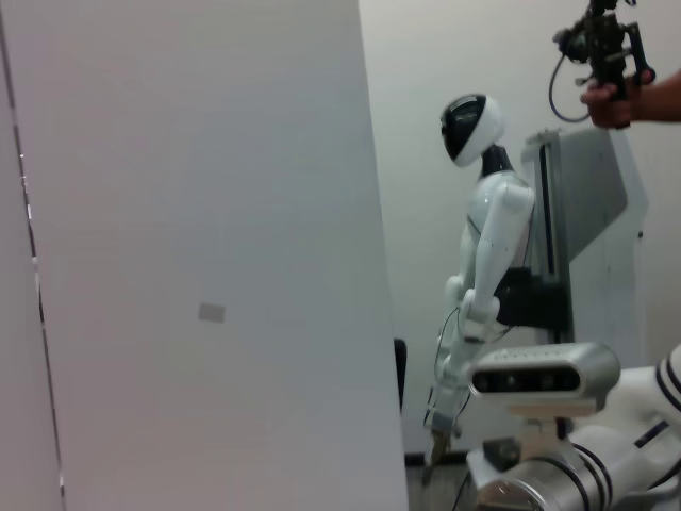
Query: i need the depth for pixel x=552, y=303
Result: About 186 cm.
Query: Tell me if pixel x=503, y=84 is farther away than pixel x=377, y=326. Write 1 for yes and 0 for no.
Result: 1
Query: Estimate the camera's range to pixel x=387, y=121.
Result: About 241 cm.
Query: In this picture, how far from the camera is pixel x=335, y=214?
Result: About 71 cm.
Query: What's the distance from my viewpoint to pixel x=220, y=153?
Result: About 71 cm.
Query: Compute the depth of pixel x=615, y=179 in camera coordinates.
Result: About 180 cm.
